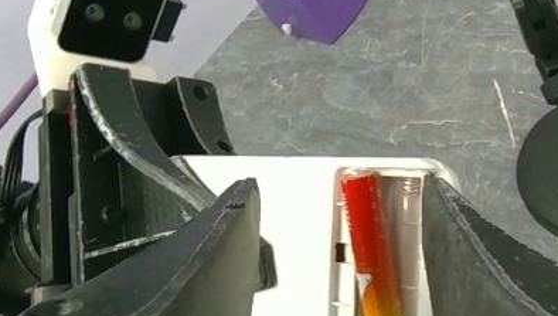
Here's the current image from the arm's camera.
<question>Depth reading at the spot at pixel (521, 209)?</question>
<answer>It's 16.9 inches away.</answer>
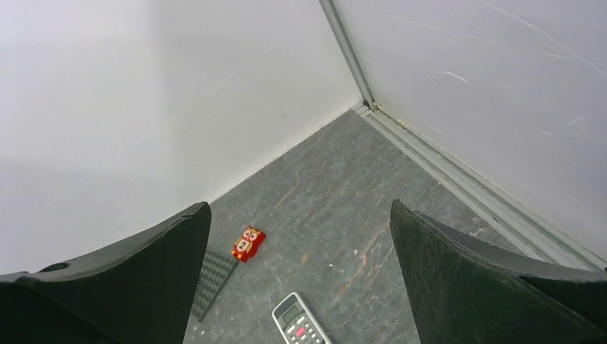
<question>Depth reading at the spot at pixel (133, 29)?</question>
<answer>It's 24.1 inches away.</answer>
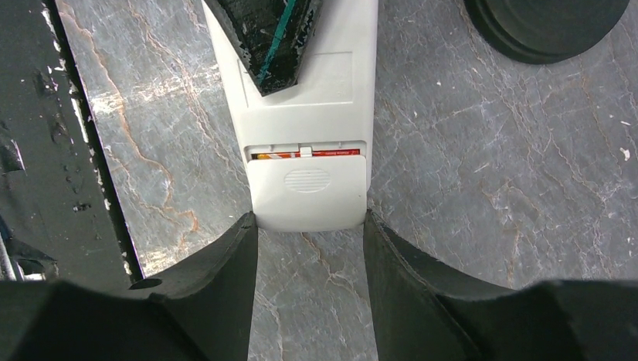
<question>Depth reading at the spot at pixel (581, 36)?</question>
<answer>It's 8.6 inches away.</answer>
